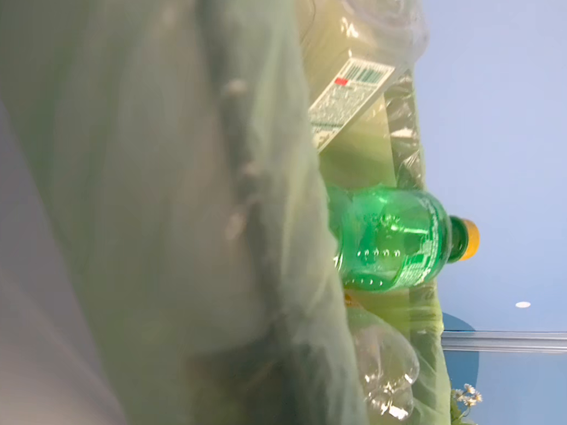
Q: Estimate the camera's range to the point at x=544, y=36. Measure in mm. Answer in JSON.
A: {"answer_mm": 291}
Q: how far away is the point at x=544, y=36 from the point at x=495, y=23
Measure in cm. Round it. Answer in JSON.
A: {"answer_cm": 4}
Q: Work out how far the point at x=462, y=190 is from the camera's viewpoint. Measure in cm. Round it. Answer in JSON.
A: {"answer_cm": 44}
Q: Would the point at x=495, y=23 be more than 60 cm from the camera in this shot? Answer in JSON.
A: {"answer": false}
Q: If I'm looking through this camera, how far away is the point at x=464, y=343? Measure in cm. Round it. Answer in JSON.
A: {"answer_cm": 78}
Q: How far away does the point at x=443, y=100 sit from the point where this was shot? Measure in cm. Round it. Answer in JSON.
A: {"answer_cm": 35}
